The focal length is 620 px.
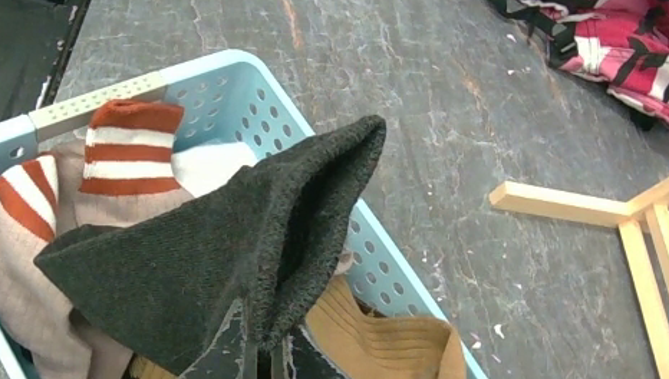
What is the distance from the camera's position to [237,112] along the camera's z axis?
16.32 inches

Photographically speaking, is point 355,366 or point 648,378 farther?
point 648,378

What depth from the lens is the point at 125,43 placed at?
46.1 centimetres

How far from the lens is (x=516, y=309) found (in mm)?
487

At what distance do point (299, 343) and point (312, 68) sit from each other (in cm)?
43.3

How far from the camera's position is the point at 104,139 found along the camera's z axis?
332mm

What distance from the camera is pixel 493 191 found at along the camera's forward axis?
530 mm

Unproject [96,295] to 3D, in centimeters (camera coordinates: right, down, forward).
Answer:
(-9.0, 4.0, 22.4)

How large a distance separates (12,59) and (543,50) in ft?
1.62

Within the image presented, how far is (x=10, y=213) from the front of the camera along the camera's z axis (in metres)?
0.29

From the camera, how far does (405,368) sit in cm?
35.8

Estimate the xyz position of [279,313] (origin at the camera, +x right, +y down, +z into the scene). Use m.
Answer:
(-0.011, 0.025, 0.123)

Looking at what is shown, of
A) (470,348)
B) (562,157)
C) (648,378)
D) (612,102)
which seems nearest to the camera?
(470,348)

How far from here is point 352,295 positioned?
0.38 metres

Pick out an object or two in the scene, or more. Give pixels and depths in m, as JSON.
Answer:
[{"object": "red-white striped cuff", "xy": [129, 154], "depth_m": 0.347}, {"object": "dark grey sock", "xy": [227, 254], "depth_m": 0.165}, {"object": "tan sock", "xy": [401, 355], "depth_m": 0.360}]

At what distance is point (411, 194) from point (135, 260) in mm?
324

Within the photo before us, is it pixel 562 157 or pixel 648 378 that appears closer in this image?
pixel 648 378

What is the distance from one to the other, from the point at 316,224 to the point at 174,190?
0.810ft
